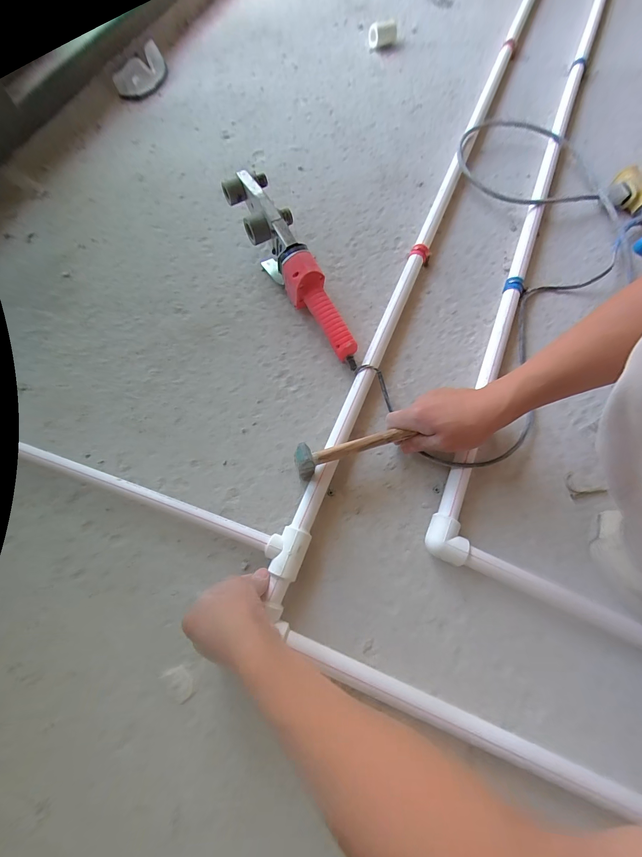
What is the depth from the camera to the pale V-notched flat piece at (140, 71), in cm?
72.0
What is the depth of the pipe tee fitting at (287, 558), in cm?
41.5
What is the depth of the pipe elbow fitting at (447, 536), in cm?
42.1
